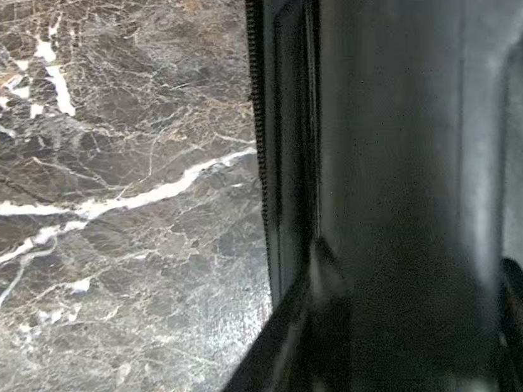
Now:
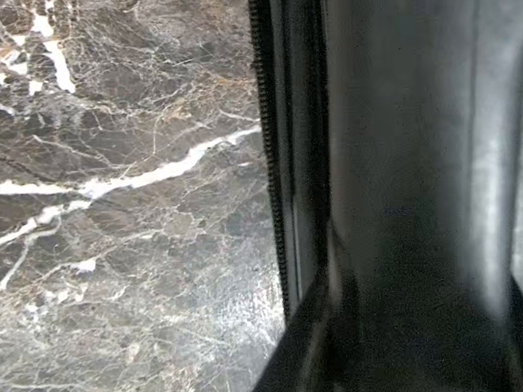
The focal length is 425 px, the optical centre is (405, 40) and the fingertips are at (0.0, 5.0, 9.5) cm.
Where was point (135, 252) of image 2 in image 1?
[128, 272]
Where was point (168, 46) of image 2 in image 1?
[166, 71]
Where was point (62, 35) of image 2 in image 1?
[64, 60]
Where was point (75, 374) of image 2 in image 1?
out of view
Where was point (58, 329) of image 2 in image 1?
[50, 350]
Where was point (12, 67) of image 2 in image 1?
[15, 91]
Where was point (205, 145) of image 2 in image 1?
[199, 167]
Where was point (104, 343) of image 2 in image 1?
[96, 364]
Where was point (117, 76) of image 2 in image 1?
[116, 100]
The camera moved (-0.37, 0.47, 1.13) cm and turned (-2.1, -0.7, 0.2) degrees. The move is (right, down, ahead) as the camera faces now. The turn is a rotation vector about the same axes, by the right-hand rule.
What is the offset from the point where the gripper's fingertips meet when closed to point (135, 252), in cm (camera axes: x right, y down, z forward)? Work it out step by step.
In image 1: (128, 272)
Lens distortion: small
Corrected for the turn = (128, 272) rotated by (2.1, 0.7, -0.2) degrees = (141, 251)
Parallax in x = 141 - 135 = 6 px, too small to triangulate
Estimated depth ~ 23.4 cm
Right of the camera ~ -14.9 cm
Down from the camera ~ 11.0 cm
From the fingertips = (right, down, depth) - fingertips = (-14.9, 11.0, 23.4) - (0.0, 5.0, 9.5) = (-14.9, 6.0, 13.9) cm
If I closed now, would that point be between the fingertips? no
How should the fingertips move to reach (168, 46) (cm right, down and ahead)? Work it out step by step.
In image 1: (166, 71)
Lens distortion: small, but non-square pixels can throw off triangulation
Estimated depth ~ 22.7 cm
Right of the camera = (x - centre x) * depth / focal length = (168 - 405) * 22.7 / 425 = -12.7 cm
Down from the camera = (y - centre y) * depth / focal length = (46 - 40) * 22.7 / 425 = 0.3 cm
From the fingertips = (right, down, depth) - fingertips = (-12.7, 0.3, 22.7) - (0.0, 5.0, 9.5) = (-12.7, -4.7, 13.2) cm
If I closed now, would that point be between the fingertips? no
